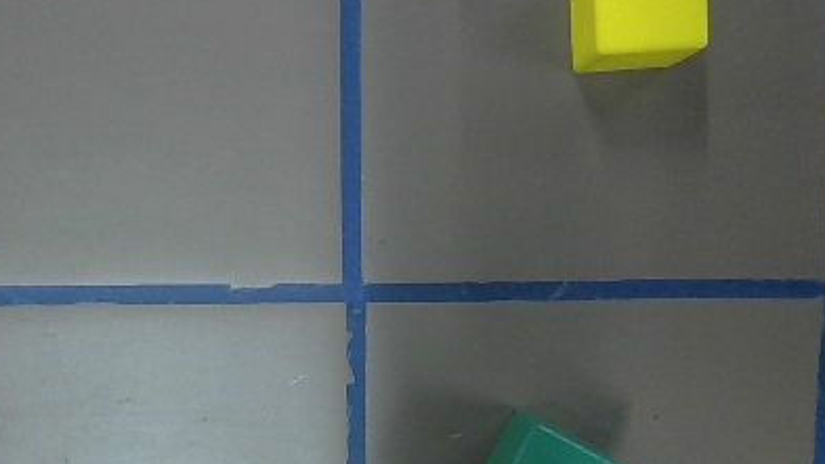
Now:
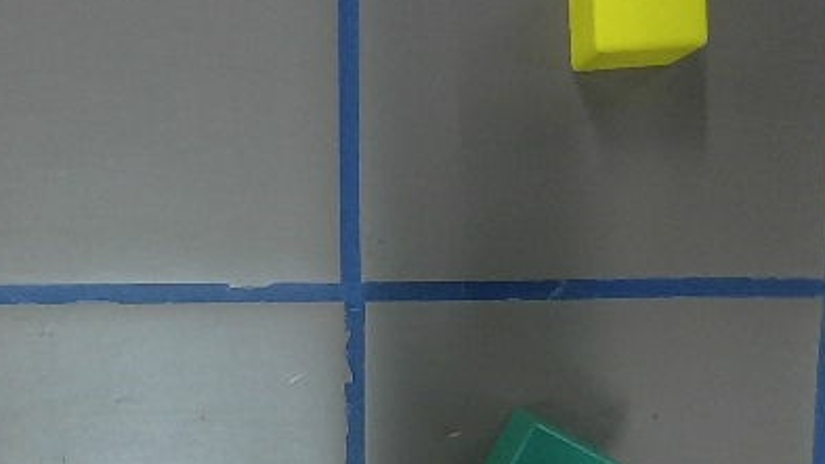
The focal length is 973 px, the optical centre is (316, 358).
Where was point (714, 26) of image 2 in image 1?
[715, 28]
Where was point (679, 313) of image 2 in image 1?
[680, 315]
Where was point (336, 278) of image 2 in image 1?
[338, 279]
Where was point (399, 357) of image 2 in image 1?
[401, 359]
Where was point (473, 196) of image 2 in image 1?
[474, 198]
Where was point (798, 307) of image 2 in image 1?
[799, 309]
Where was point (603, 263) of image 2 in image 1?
[604, 265]
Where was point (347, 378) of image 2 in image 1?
[348, 380]
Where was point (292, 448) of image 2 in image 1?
[294, 449]
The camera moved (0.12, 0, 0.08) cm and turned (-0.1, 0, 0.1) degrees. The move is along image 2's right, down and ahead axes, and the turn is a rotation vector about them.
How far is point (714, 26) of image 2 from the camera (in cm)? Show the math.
In image 1: (715, 28)
Lens distortion: small
Corrected for the turn = (715, 28) rotated by (0.1, 0, -0.1) degrees = (715, 25)
Shift in x = 715 - 714 = 1 px, too small to triangulate
Estimated depth: about 47.5 cm
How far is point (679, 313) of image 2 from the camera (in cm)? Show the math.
In image 1: (680, 315)
Lens distortion: small
Corrected for the turn = (680, 315) rotated by (0.1, 0, -0.1) degrees = (680, 313)
Shift in x = 680 - 679 = 1 px, too small to triangulate
Estimated depth: about 49.1 cm
